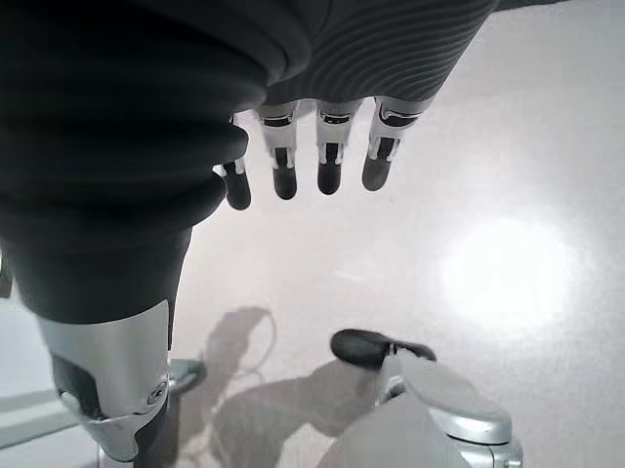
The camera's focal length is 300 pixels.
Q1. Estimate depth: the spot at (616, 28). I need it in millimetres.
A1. 529 mm

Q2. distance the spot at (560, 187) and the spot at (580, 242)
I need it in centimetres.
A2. 8.7 cm

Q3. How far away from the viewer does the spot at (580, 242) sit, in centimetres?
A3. 42.7 cm

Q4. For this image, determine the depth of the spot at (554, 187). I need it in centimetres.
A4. 45.7 cm

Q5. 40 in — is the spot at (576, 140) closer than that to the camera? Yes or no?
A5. yes

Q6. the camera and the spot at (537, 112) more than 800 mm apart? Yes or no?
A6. no

